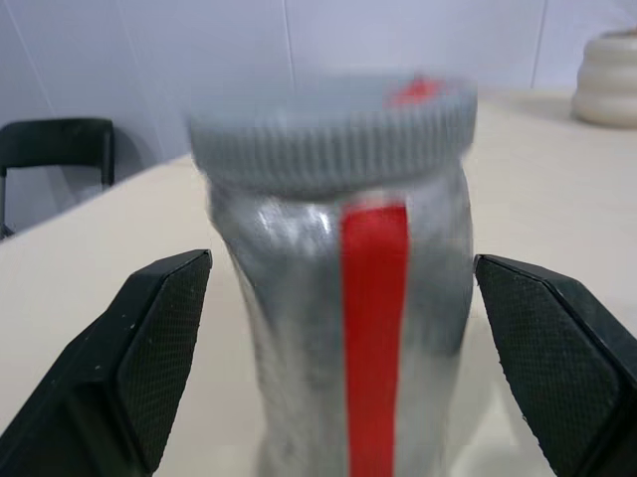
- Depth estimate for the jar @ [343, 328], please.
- Around 7.0 centimetres
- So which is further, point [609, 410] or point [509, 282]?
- Point [509, 282]
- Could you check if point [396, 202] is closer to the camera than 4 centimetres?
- No
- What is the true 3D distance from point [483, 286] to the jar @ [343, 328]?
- Around 4.5 centimetres
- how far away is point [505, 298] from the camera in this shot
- Around 8.6 centimetres
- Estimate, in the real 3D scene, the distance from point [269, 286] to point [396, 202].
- Around 2.8 centimetres
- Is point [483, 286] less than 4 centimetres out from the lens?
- No
